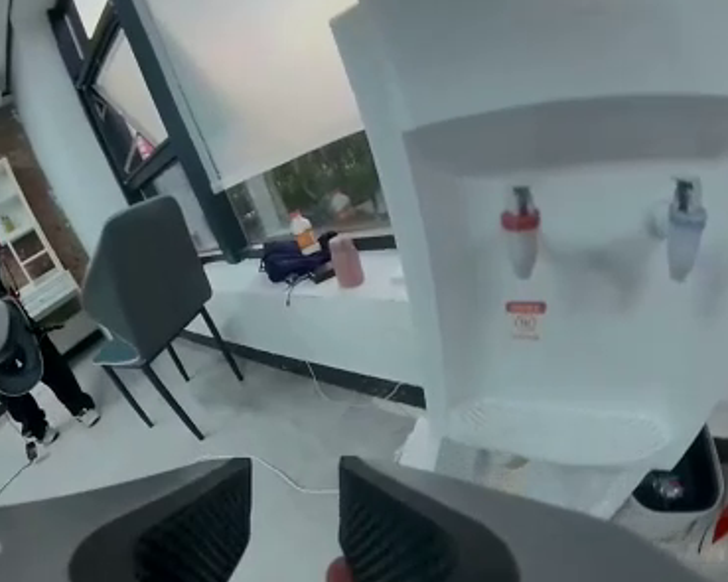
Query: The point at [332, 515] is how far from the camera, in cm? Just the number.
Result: 62
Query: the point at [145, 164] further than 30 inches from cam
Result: yes
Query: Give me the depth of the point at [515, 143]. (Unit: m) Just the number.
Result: 0.18
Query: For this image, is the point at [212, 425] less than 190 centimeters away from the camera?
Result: yes
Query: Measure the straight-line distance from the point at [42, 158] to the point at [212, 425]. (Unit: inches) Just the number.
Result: 102
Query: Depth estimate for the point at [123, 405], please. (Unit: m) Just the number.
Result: 1.15
